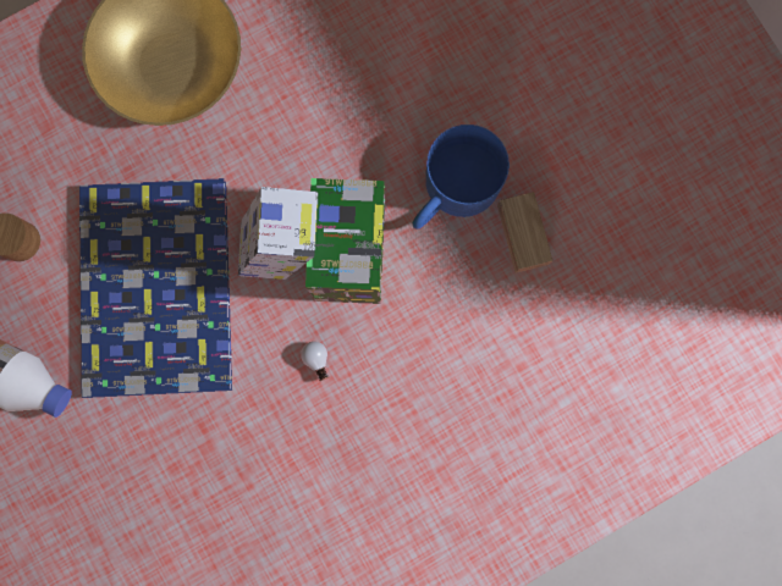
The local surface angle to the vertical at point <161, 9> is 47°.
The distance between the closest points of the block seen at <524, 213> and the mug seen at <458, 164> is 0.5 centimeters.
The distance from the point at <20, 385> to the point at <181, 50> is 38.3 centimeters.
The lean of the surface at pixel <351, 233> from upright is 90°.
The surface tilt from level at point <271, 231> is 15°.
